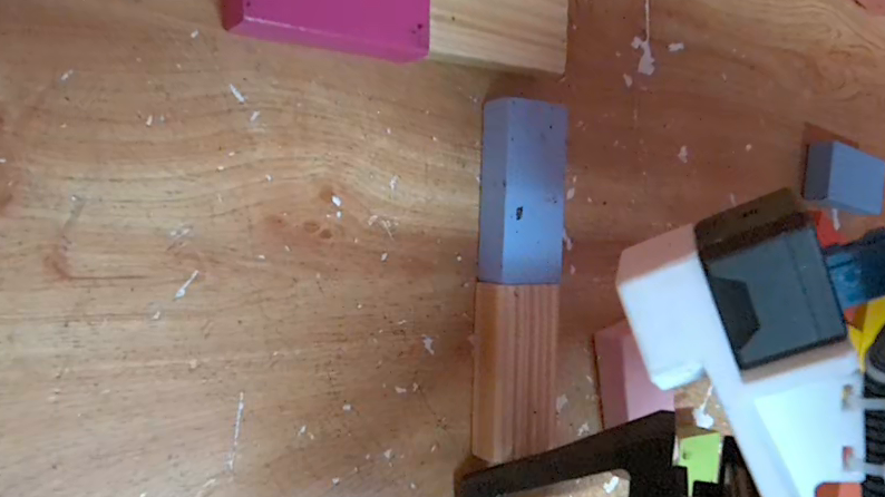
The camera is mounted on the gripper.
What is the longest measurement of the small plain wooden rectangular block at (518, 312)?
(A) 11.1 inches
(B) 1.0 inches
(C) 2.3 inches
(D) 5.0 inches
(C) 2.3 inches
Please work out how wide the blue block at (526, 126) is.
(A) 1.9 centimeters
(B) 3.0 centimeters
(B) 3.0 centimeters
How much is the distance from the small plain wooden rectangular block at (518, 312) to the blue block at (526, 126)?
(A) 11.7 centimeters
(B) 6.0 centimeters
(B) 6.0 centimeters
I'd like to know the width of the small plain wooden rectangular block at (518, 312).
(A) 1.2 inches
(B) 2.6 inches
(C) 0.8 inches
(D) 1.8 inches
(A) 1.2 inches
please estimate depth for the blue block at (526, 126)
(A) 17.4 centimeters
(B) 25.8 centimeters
(B) 25.8 centimeters
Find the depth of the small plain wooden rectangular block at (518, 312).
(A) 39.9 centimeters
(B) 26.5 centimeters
(B) 26.5 centimeters
